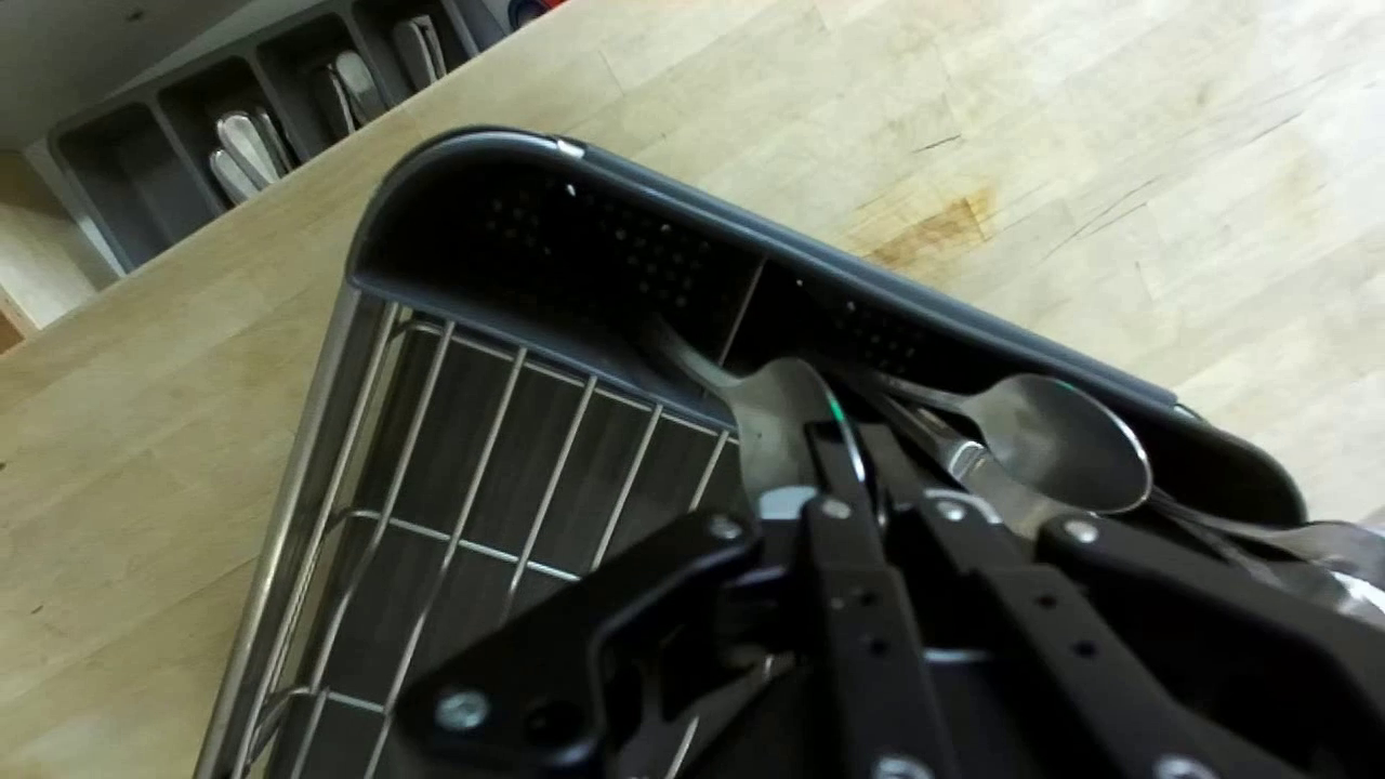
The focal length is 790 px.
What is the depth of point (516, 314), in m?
0.235
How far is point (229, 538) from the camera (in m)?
0.389
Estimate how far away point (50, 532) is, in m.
0.382
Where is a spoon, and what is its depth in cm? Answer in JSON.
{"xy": [1055, 436], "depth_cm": 22.1}
